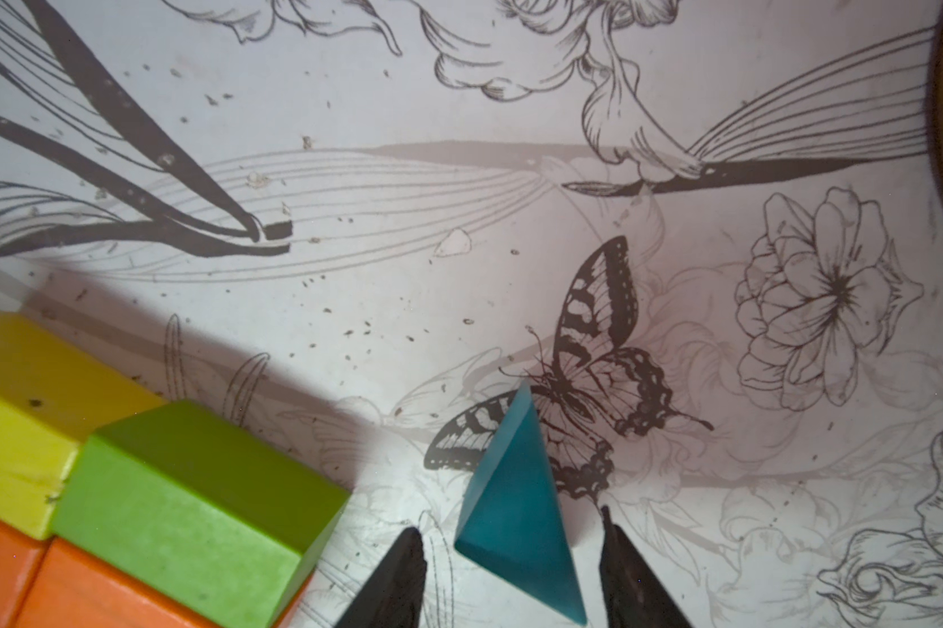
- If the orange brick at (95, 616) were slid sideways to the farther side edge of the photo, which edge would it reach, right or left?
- right
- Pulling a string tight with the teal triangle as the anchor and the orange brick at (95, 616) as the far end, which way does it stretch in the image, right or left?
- left
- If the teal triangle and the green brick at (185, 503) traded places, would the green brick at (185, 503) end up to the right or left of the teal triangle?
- right
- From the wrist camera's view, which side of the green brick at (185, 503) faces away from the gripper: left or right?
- left
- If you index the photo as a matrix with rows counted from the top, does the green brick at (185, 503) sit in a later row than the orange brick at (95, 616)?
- no
